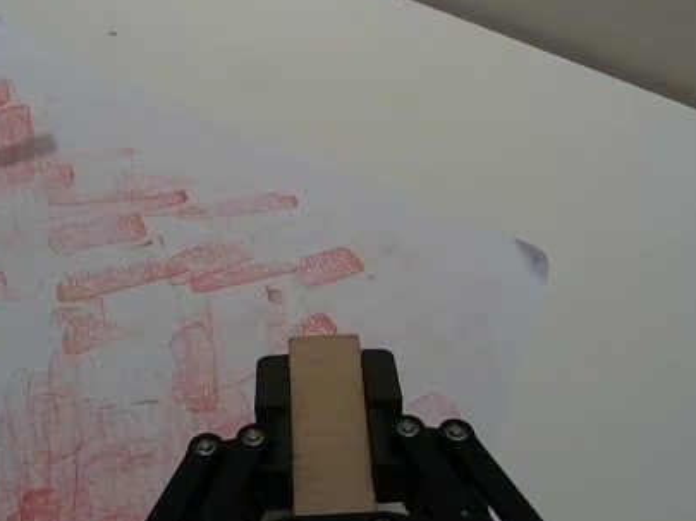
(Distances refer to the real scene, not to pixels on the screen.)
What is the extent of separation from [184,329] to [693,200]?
19.5 cm

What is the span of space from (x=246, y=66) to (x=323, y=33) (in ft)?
0.135

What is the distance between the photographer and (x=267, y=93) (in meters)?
0.263

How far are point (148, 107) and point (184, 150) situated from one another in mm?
26

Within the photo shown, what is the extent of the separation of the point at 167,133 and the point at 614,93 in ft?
0.624

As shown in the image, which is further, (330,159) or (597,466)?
(330,159)

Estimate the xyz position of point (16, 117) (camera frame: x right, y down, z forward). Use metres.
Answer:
(-0.123, -0.053, 0.239)

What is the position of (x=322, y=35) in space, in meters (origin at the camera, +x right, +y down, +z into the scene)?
(-0.011, -0.098, 0.288)

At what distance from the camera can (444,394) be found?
20.7cm

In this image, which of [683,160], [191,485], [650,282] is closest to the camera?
[191,485]

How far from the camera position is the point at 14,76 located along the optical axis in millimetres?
250

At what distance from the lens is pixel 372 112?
0.266 m

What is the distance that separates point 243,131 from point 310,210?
0.044 metres

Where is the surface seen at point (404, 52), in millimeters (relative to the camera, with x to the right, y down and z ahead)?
(25, -91, 289)

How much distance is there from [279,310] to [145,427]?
2.07 inches

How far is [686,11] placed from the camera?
289mm

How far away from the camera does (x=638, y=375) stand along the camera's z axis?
0.219 meters

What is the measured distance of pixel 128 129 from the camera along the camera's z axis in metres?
0.244

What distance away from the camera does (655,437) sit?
0.209 metres

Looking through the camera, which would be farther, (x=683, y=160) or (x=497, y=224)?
(x=683, y=160)

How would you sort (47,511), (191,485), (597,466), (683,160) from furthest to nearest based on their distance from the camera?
(683,160), (597,466), (47,511), (191,485)

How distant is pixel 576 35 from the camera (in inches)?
12.51

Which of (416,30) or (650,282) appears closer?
(650,282)
